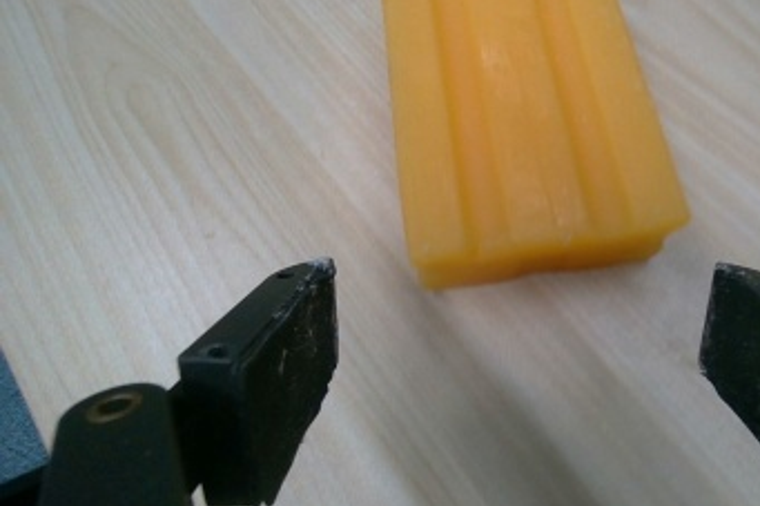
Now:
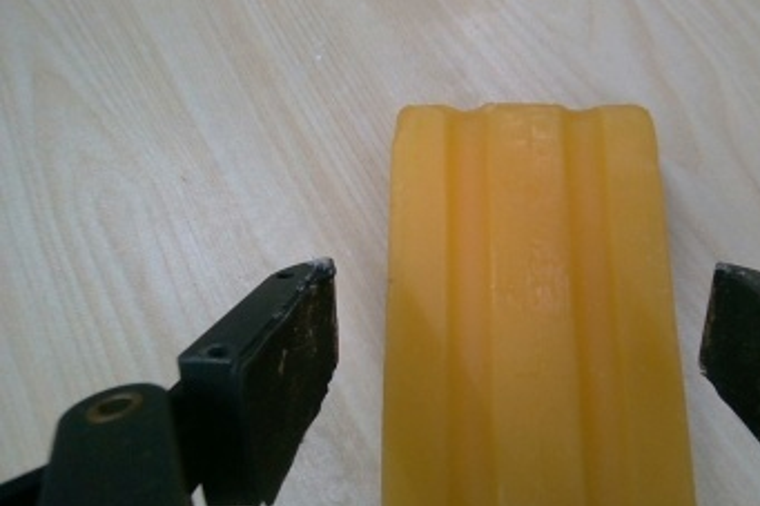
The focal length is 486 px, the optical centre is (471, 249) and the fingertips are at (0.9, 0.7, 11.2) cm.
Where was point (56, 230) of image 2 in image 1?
[95, 125]
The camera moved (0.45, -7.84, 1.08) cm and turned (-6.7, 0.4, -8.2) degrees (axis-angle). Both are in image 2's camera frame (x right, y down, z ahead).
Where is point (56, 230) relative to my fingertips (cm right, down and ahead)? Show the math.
Same point in image 1: (95, 125)
Lens distortion: small
Corrected for the turn = (95, 125) rotated by (6.7, -0.4, 8.2) degrees = (99, 5)
Shift in y = 5 - 230 = -225 px
Pixels from centre = 5 - 249 = -244 px
Depth = (focal length × move down - pixels from centre × move ahead) / shift = (486 × (-7.84) - (-244) × 1.08) / (-225) = (-3810.24 - (-263.52)) / (-225) = -3546.72 / (-225) = 15.8 cm
Right of the camera = (x - centre x) × depth / focal length = (56 - 471) × 15.8 / 486 = -13.5 cm
Down from the camera = (y - centre y) × depth / focal length = (230 - 249) × 15.8 / 486 = -0.6 cm
Offset = (right, down, depth) - fingertips = (-13.5, -0.6, 15.8) - (0.9, 0.7, 11.2) = (-14.4, -1.3, 4.6) cm
Would the fingertips close on that exact spot? no
